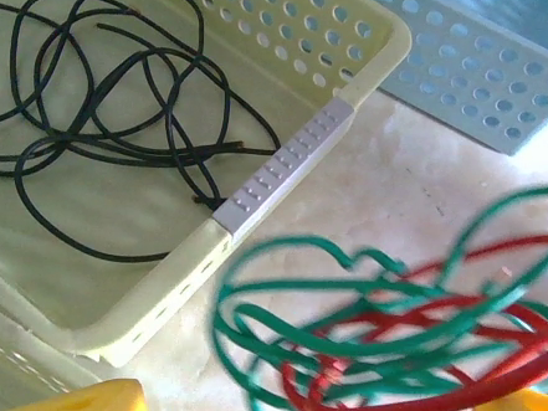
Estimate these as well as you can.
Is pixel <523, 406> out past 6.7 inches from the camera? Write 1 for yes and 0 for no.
0
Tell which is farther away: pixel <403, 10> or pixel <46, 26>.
Pixel <46, 26>.
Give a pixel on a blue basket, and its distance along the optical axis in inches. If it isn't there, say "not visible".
<512, 51>, 9.9 inches
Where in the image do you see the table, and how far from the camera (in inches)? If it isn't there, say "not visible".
<438, 175>, 11.8 inches
